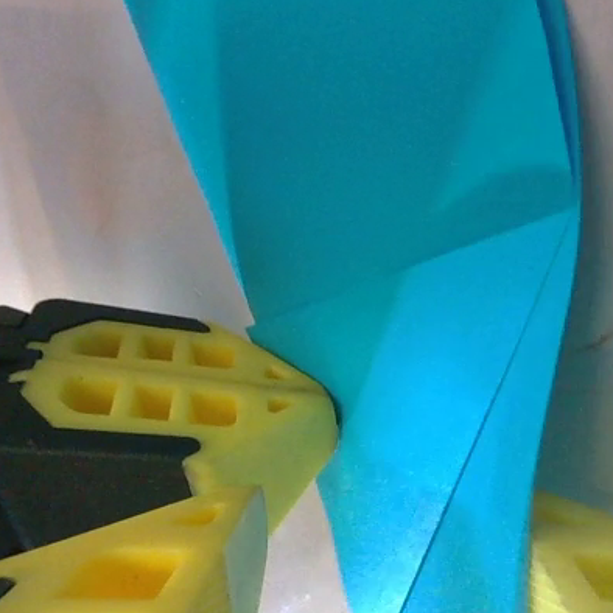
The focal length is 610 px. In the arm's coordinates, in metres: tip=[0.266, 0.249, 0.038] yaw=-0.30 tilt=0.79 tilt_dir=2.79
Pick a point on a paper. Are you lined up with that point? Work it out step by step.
Paper: pixel (363, 86)
Where the gripper would land if lowered vertically: (471, 447)
Offset right in the image: about -0.029 m
Offset up in the image: about 0.059 m
Image right, in the arm's axes = (cos(yaw), sin(yaw)) = (cos(-0.30), sin(-0.30)) = (0.955, -0.296)
Image up, in the arm's axes = (-sin(yaw), cos(yaw)) = (0.296, 0.955)
Move = offset right * image right + offset up * image up = -0.029 * (0.955, -0.296) + 0.059 * (0.296, 0.955) = (-0.010, 0.065) m
Target = tip + move = (0.266, 0.249) + (-0.010, 0.065) = (0.256, 0.314) m
Distance to move = sqrt((-0.010)^2 + 0.065^2) = 0.066 m
Lined up (within 0.02 m)? 0.066 >= 0.02, so no
